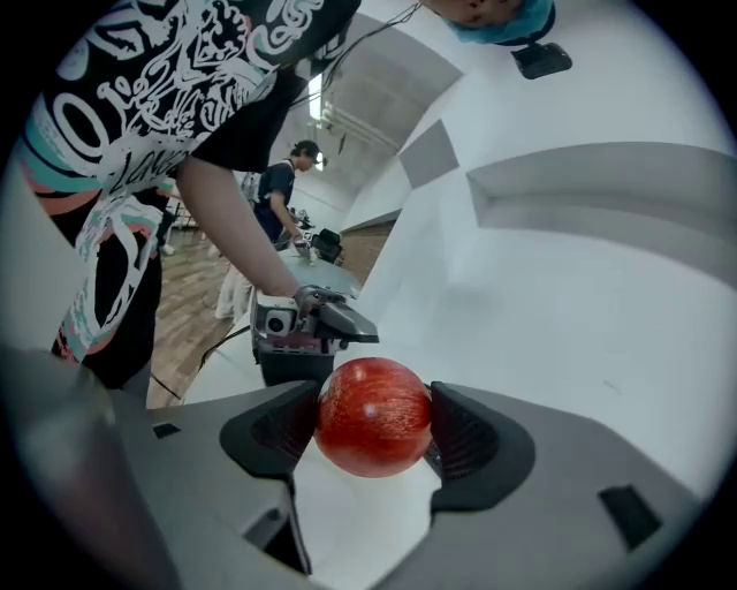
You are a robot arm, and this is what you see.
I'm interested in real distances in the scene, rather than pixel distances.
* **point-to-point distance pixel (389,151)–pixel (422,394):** 369.0 centimetres
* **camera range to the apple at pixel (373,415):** 7.2 centimetres
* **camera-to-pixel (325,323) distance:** 20.0 centimetres
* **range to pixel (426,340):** 66.9 centimetres
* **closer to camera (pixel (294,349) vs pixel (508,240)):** pixel (294,349)
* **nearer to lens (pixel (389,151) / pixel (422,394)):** pixel (422,394)
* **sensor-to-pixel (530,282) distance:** 38.1 centimetres
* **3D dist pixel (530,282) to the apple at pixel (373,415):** 53.9 centimetres
